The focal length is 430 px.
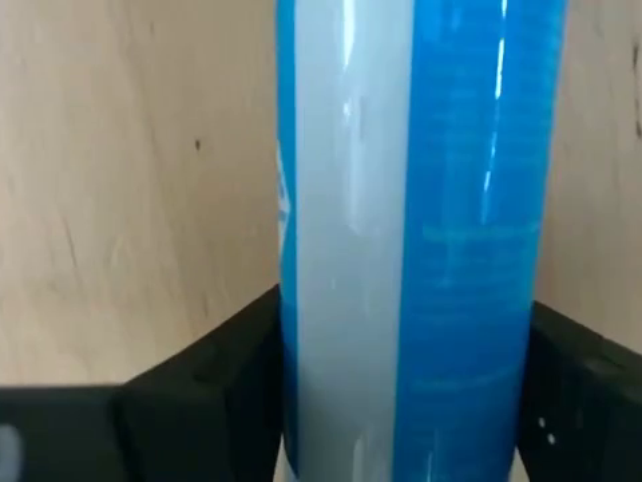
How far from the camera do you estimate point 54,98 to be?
9.3 centimetres

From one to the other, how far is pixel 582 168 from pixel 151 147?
9.2 cm

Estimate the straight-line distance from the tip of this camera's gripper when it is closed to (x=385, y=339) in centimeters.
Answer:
4.1

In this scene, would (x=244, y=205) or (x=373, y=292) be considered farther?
(x=244, y=205)

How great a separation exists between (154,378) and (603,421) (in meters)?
0.063

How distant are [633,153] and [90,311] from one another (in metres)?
0.129

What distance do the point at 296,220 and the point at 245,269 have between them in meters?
0.035

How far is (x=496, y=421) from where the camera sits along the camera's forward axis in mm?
73

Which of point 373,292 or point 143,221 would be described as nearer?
point 373,292

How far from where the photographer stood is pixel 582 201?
0.091m

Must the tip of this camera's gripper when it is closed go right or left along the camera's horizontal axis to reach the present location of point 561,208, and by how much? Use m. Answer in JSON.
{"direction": "right", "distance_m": 0.034}

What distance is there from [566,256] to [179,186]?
85mm

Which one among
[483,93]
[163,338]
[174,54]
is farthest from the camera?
[163,338]

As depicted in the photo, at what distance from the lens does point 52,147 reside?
0.097 metres

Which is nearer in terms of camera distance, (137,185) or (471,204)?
(471,204)

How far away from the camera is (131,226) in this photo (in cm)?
10.0

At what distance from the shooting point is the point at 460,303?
0.066 m

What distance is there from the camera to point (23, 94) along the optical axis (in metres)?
0.094

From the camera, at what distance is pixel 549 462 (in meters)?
0.071

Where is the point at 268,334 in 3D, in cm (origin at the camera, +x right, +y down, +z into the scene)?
(-0.9, 1.7, 8.0)

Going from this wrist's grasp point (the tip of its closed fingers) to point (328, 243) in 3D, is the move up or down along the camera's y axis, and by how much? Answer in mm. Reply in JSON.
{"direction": "up", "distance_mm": 19}

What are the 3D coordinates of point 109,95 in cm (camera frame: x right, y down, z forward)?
(-4.3, -3.0, 9.2)

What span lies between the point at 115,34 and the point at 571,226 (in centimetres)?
10.2

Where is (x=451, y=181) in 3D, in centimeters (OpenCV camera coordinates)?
(1.9, -0.9, 6.2)

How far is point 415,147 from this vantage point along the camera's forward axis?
6.2cm

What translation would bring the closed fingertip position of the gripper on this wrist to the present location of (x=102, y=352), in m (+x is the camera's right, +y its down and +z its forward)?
(-0.072, 0.009, 0.003)

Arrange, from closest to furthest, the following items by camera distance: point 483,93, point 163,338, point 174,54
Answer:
point 483,93, point 174,54, point 163,338
